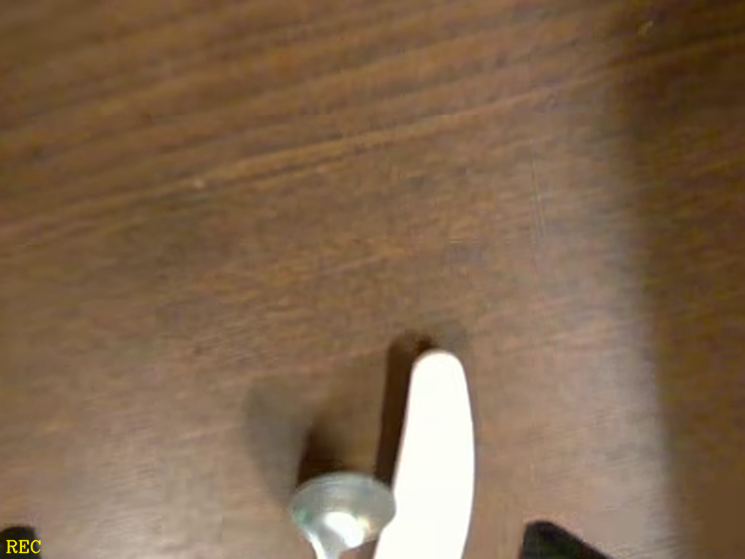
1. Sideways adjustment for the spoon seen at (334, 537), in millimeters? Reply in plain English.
Roughly 14 mm right.
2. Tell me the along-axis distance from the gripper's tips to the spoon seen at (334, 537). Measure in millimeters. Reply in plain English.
That'd be 47 mm.
